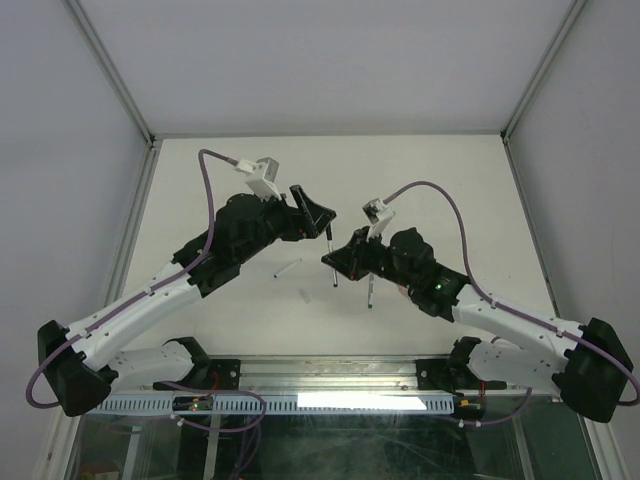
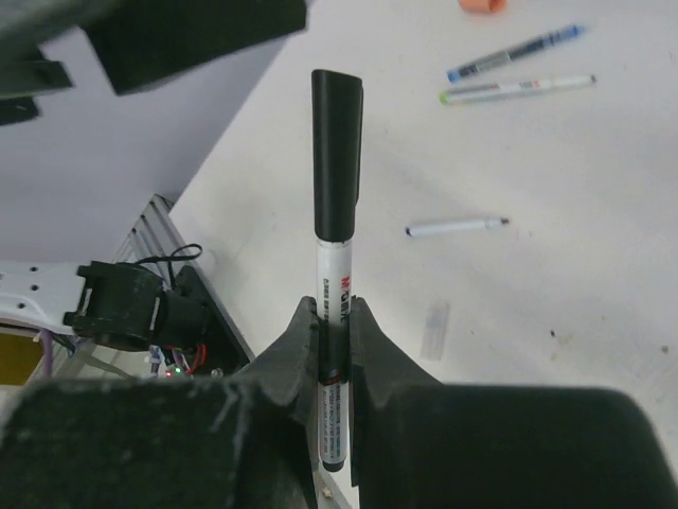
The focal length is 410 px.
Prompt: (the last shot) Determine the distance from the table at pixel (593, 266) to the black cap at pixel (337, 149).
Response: approximately 25.2 cm

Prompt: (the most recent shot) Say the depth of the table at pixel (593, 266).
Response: approximately 27.7 cm

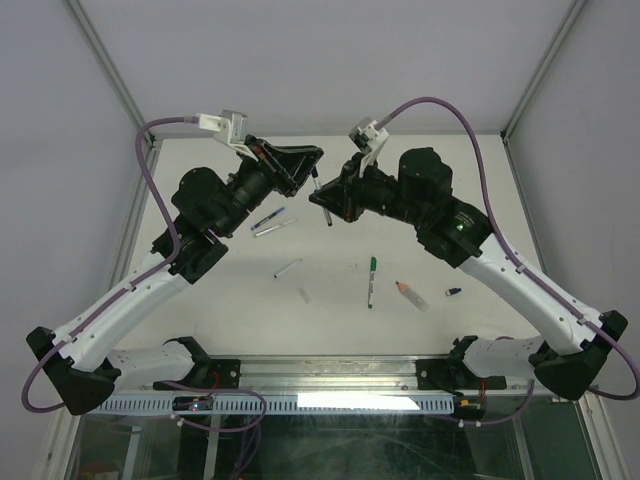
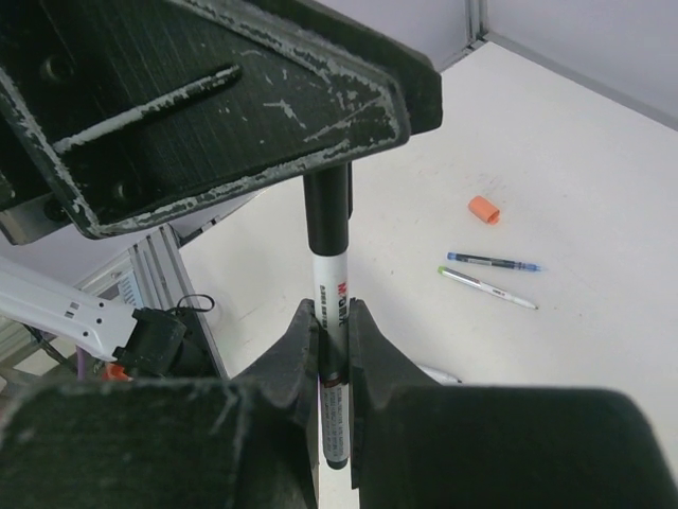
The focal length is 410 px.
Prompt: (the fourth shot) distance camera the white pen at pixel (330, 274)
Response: approximately 11.1 cm

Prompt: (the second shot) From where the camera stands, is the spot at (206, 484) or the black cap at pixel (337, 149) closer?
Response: the spot at (206, 484)

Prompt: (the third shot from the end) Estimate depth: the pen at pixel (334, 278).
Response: approximately 11.3 cm

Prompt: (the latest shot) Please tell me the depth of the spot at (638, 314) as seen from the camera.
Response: approximately 45.6 cm

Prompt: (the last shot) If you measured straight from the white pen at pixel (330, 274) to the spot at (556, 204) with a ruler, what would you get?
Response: approximately 54.1 cm

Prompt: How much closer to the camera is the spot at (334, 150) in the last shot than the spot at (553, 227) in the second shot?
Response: 22.0 cm

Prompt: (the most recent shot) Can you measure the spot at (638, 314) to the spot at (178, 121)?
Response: approximately 52.7 cm

